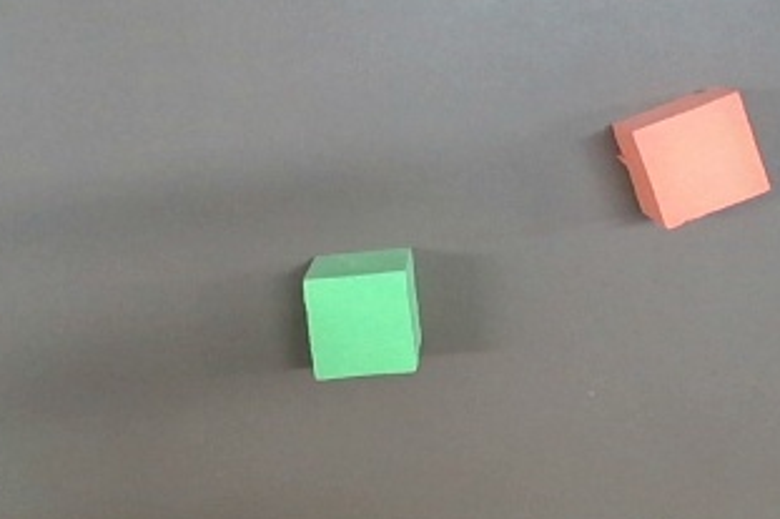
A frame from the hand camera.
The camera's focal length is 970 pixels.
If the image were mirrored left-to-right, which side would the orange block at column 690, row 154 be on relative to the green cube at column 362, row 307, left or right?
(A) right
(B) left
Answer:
B
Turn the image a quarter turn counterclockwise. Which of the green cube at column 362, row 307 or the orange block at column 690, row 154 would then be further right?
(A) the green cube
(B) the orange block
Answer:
A
